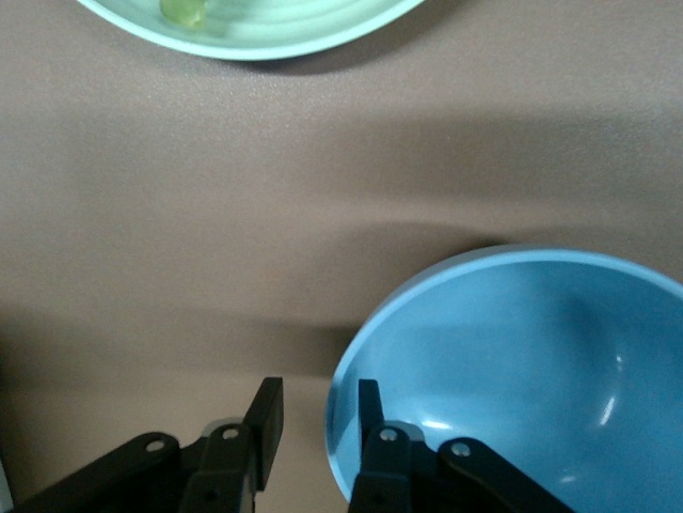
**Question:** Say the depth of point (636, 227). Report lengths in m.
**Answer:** 0.163m.

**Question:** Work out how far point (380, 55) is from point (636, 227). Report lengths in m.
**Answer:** 0.121m.

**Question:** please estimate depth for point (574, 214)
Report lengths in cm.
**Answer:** 16.4cm.

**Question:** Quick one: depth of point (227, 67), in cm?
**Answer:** 16.1cm.

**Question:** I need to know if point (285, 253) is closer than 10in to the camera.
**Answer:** Yes.

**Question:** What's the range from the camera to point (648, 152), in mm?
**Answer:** 154mm.

